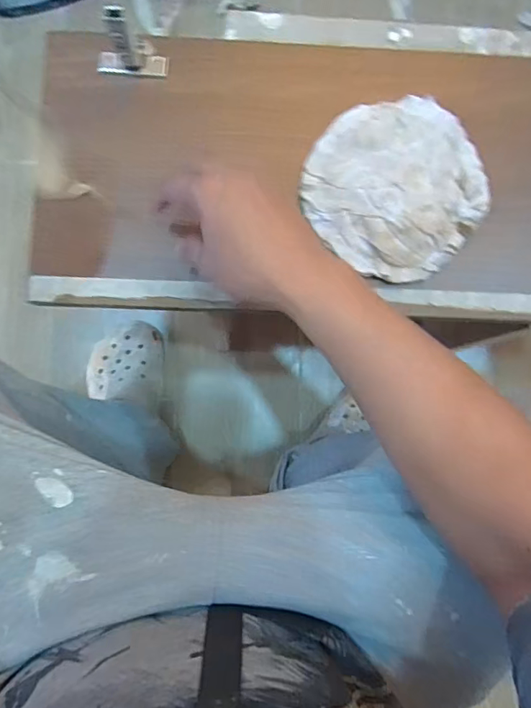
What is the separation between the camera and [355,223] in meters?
0.453

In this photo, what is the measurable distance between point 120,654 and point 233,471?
0.479 m

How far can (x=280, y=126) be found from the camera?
517mm

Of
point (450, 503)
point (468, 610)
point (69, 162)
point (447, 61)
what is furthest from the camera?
point (447, 61)

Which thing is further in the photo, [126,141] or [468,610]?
[126,141]

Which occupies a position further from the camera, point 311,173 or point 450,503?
point 311,173

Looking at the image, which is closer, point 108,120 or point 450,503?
point 450,503

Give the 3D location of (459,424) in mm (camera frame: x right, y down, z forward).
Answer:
(111, 40, 277)

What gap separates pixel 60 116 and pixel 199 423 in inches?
18.91

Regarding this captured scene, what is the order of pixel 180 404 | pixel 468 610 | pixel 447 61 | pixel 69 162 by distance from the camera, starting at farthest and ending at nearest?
pixel 180 404, pixel 447 61, pixel 69 162, pixel 468 610

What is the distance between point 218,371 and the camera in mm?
791

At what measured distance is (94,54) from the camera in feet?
1.512

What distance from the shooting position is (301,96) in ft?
1.677

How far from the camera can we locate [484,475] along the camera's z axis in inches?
10.58

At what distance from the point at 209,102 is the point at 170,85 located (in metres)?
0.041

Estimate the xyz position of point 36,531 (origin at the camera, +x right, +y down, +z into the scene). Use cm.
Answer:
(-15.7, 12.2, 33.1)

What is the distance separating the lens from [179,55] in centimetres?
47.3

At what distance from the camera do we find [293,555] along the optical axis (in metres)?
0.345

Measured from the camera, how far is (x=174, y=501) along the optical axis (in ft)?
1.164

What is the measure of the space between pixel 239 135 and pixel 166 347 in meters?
0.386

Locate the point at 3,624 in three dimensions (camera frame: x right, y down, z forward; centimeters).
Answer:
(-17.7, 18.3, 32.6)

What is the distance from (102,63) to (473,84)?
413mm

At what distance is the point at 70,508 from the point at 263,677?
16.8 centimetres
